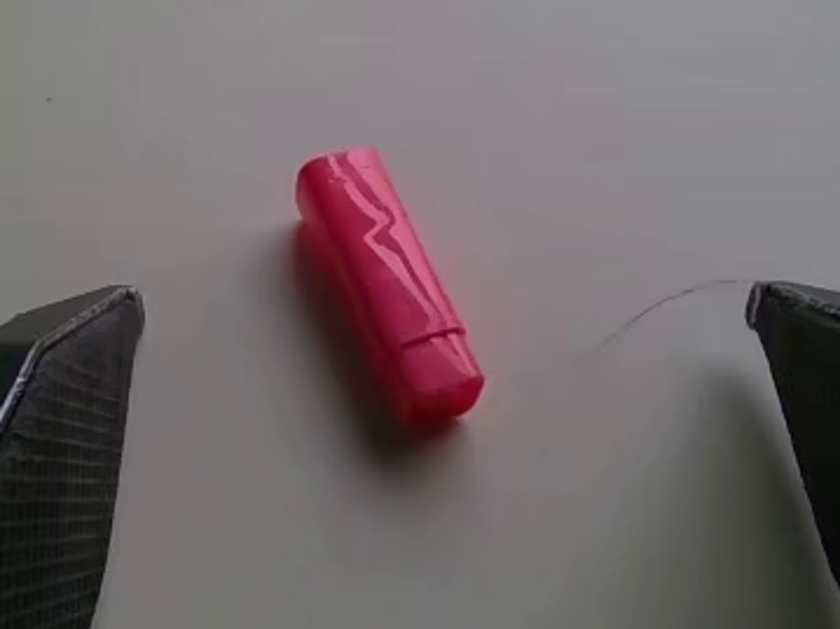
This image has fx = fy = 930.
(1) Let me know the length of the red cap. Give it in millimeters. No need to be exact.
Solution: 34 mm
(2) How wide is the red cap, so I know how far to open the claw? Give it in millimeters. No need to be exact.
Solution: 11 mm
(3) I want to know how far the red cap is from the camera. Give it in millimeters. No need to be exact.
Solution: 99 mm
